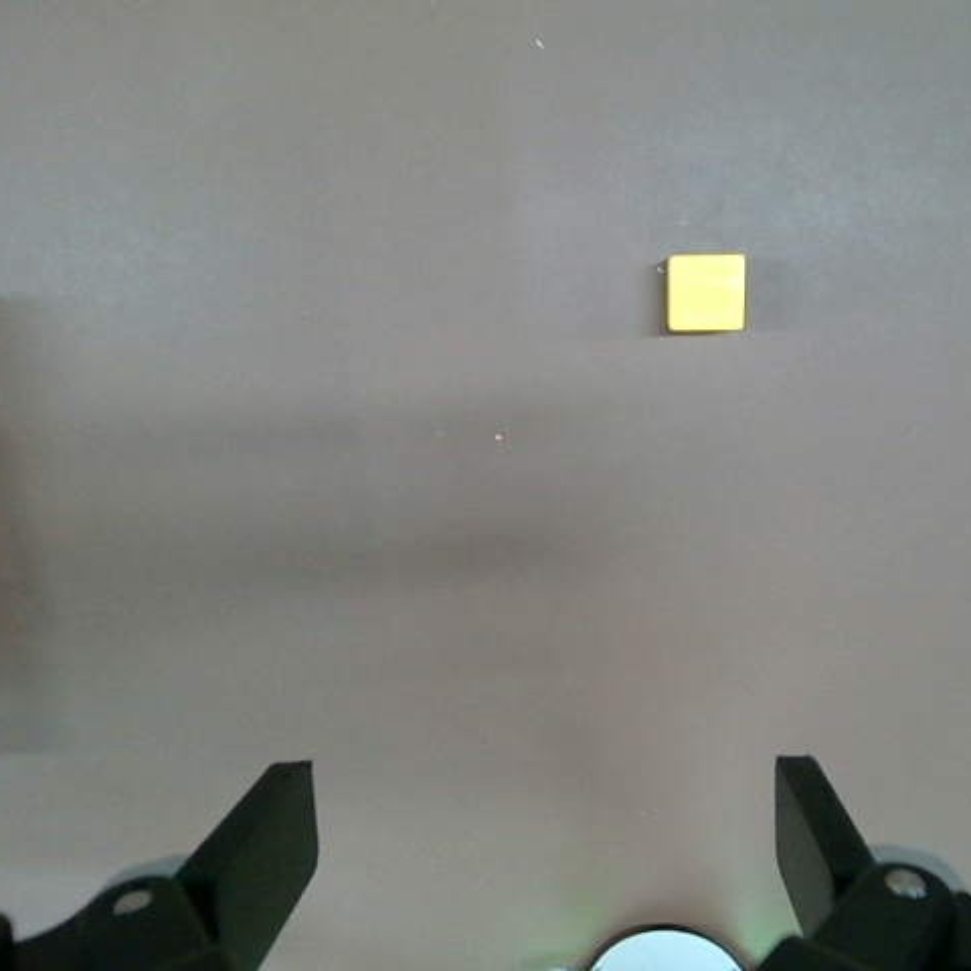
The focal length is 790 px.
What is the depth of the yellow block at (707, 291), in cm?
51.6
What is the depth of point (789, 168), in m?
0.546
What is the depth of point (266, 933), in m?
0.125
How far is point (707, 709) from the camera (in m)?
0.652
